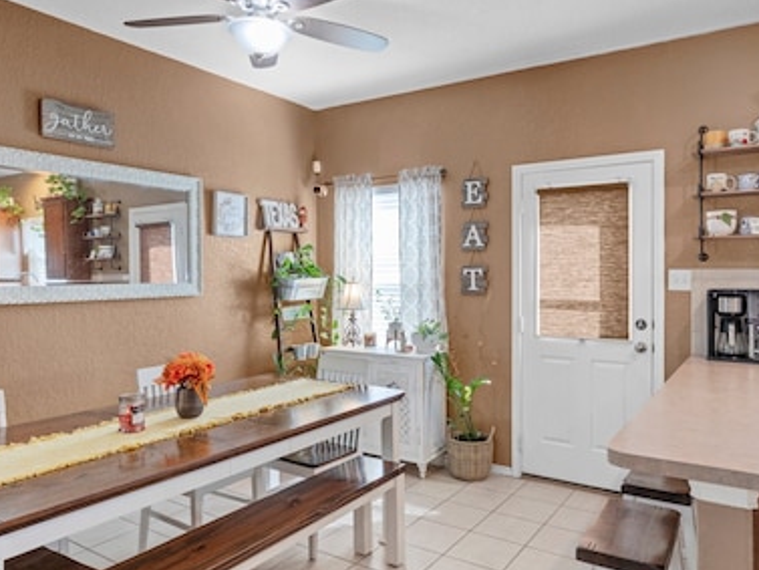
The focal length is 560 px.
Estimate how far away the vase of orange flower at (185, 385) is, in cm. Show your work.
Endpoints: (186, 352), (186, 419)
Real size ≈ 27.1 cm
Size in pixels = 419 − 352 = 67 px
Depth = focal length × real size / size in pixels = 560 × 27.1 / 67 = 226.5 cm
